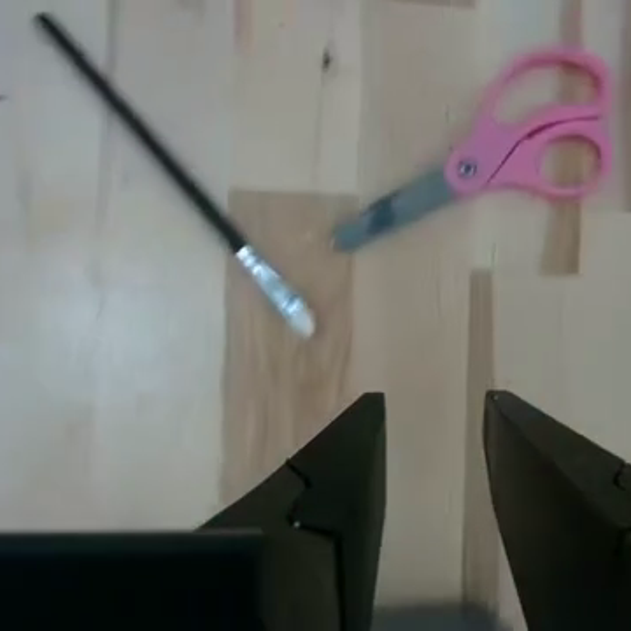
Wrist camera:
How far is it, along the gripper's heading, from the fingertips to the thin paintbrush at 172,172 in cm? Reply in plain English.
Answer: To be level with the thin paintbrush at 172,172, the gripper must still advance 11.0 centimetres.
How much should the hand move up or down, in its own frame, to line up with the thin paintbrush at 172,172 in cm? Reply in plain English.
Answer: In end-effector coordinates, the vertical delta from the gripper's pointing axis to the thin paintbrush at 172,172 is 3.6 centimetres up.
what sideways move puts the gripper in line with the thin paintbrush at 172,172 in cm? Reply in plain English.
Answer: The lateral move that lines the hand up with the thin paintbrush at 172,172 is 8.8 centimetres left.
